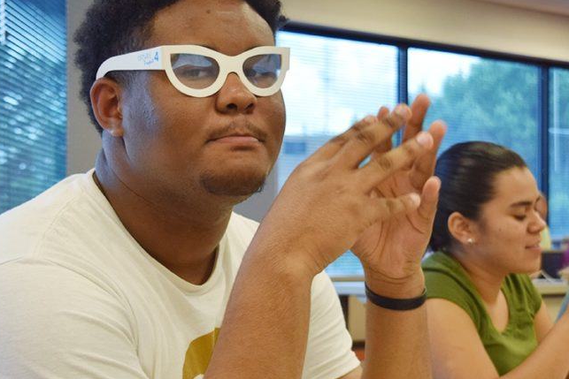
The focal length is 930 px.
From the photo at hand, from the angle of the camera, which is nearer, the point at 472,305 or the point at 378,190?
the point at 378,190

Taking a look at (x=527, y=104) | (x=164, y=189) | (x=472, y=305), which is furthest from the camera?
(x=527, y=104)

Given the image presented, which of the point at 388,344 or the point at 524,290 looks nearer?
the point at 388,344

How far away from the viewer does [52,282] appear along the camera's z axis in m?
1.06

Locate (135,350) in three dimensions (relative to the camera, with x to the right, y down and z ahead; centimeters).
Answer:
(-18, 20, 115)

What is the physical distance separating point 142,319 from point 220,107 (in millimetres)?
294

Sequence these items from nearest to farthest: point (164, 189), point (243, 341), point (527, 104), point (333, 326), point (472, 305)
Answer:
point (243, 341)
point (164, 189)
point (333, 326)
point (472, 305)
point (527, 104)

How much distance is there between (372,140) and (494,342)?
1244mm

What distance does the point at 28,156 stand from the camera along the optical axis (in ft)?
13.9

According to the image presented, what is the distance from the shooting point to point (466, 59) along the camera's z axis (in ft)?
26.8

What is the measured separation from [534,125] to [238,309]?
7.98 meters

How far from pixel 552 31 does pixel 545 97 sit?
615mm

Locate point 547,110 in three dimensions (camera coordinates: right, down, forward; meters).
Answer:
(2.46, -0.74, 8.66)

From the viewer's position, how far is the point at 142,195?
4.24ft

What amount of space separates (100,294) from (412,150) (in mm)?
406

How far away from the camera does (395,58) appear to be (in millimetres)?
7818

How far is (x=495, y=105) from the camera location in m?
8.38

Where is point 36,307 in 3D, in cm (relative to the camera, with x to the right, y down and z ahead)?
(-27, 13, 103)

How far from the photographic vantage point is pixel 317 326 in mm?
1465

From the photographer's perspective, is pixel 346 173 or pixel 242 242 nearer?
pixel 346 173

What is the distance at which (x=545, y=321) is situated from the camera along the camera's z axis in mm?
2443

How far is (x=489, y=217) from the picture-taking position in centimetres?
224

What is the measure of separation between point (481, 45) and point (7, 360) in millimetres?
7402
